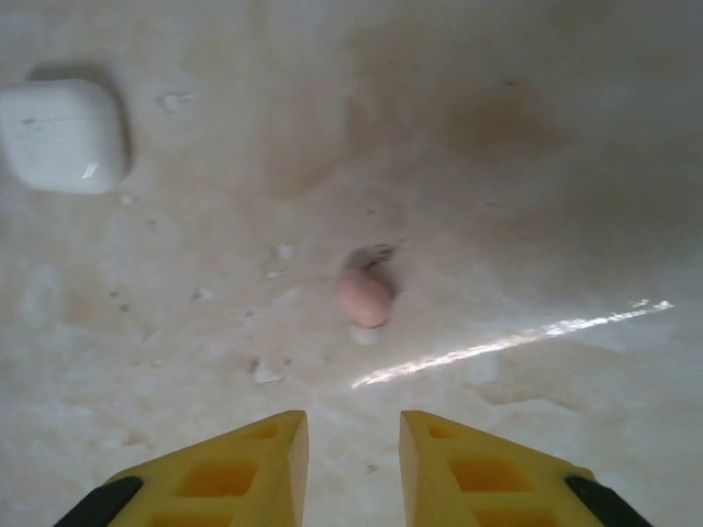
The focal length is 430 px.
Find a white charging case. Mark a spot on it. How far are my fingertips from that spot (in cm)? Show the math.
Where the fingertips would meet: pixel (354, 431), depth ~ 9.3 cm
White charging case: pixel (62, 132), depth ~ 16.4 cm
Forward = object depth - fingertip depth = 16.4 - 9.3 = 7.1 cm
Right of the fingertips ~ -11.2 cm
Down from the fingertips ~ -8.7 cm
Distance = sqrt(forward**2 + right**2 + down**2) = sqrt(7.1**2 + (-11.2)**2 + (-8.7)**2) = 15.9 cm
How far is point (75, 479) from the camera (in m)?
0.282
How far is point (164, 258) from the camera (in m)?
0.191
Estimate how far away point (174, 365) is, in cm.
20.9
